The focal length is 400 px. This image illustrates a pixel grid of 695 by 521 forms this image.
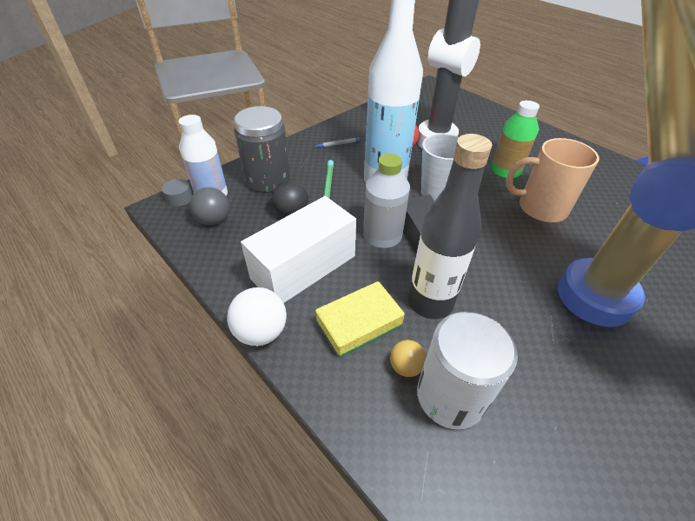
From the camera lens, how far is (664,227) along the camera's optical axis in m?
0.388

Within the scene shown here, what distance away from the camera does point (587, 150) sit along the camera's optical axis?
1.951ft

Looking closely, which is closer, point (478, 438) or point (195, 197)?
point (478, 438)

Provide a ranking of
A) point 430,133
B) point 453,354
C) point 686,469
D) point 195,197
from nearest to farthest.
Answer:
point 453,354, point 686,469, point 195,197, point 430,133

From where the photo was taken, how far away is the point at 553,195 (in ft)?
1.954

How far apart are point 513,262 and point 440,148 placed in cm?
21.7

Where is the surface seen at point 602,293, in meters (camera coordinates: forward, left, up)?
(0.485, -0.309, -0.039)

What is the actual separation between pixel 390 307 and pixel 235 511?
0.917 m

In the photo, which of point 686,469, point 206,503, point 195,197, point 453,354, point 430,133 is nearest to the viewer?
point 453,354

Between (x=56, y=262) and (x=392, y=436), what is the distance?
5.815ft

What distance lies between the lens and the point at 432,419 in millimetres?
414

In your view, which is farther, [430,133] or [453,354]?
[430,133]

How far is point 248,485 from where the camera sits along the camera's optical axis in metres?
1.108

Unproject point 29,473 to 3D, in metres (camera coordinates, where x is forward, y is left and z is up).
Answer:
(1.122, 0.890, -0.598)

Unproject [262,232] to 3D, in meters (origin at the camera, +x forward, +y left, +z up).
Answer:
(0.503, 0.106, 0.036)

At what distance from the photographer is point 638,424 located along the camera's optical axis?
1.372ft

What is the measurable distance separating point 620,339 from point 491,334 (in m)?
0.241

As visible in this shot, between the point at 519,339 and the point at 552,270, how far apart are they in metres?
0.137

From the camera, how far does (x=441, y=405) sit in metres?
0.383

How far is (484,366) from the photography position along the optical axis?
34.0cm

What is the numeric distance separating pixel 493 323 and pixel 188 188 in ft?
1.660

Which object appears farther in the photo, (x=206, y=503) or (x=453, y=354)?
(x=206, y=503)
